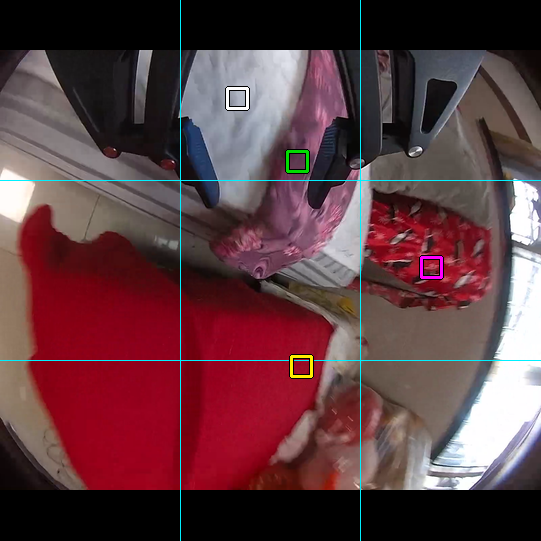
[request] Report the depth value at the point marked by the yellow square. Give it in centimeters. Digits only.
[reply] 27.0
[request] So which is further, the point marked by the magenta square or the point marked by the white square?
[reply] point marked by the magenta square
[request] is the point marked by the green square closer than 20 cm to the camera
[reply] yes
